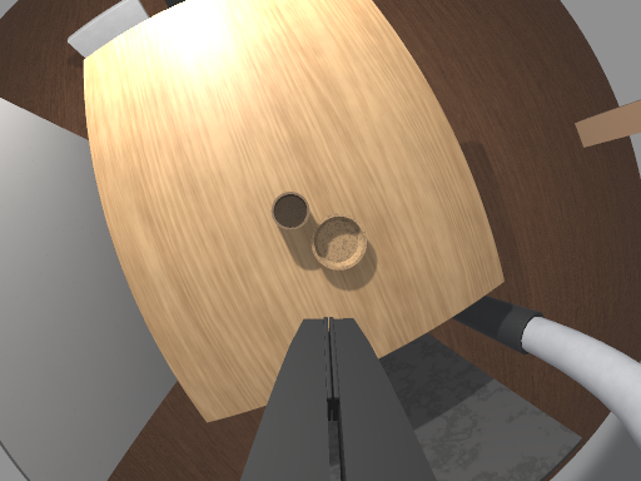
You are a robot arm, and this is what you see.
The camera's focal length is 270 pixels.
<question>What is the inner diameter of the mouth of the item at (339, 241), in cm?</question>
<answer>About 6.6 cm.</answer>
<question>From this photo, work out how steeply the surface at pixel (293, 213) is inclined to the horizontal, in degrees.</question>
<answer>About 0°.</answer>
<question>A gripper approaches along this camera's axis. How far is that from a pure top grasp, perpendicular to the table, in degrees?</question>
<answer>About 6°.</answer>
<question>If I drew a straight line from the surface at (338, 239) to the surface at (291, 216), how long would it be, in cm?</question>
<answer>About 7.1 cm.</answer>
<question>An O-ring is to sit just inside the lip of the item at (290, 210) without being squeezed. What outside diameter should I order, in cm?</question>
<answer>About 4.2 cm.</answer>
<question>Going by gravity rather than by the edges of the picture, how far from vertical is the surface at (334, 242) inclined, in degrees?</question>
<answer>About 90°.</answer>
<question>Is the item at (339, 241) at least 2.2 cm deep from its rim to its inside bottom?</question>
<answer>No.</answer>
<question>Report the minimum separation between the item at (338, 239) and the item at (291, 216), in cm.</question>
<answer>About 1.3 cm.</answer>
